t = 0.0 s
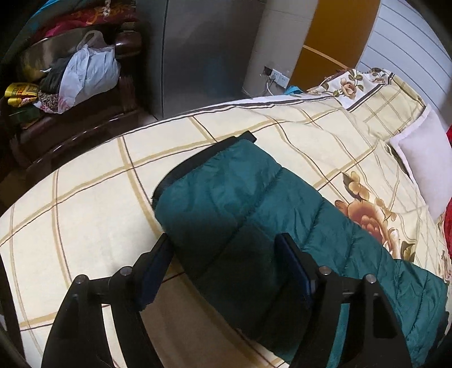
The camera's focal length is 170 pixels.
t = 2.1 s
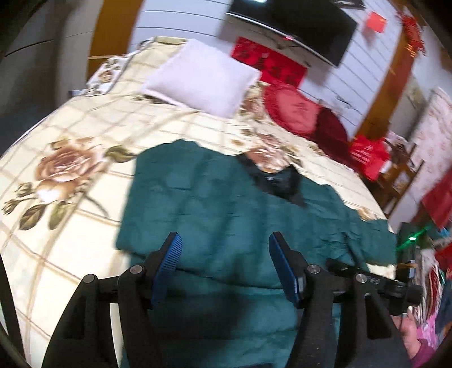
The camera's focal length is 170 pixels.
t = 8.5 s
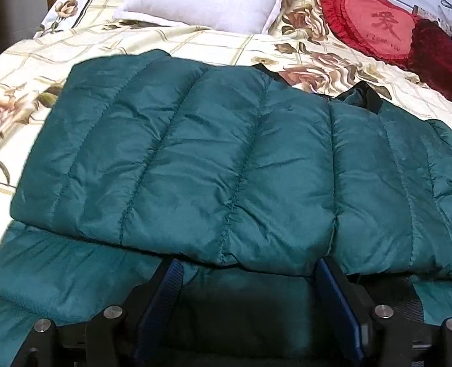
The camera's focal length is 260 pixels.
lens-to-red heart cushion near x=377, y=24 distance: 68.4 cm
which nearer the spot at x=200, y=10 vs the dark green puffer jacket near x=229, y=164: The dark green puffer jacket near x=229, y=164
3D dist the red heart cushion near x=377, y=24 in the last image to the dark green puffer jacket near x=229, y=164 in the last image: 95.1 cm
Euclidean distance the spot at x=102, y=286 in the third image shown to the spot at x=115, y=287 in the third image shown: 0.7 cm
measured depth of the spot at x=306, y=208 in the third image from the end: 13.1 cm
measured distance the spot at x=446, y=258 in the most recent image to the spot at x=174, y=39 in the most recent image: 52.0 cm
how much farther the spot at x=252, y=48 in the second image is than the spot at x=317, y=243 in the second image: 50.9 cm
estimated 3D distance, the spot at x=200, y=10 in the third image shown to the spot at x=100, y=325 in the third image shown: 64.5 cm
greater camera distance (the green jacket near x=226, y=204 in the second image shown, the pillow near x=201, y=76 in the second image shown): The pillow
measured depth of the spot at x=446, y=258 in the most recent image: 10.9 cm
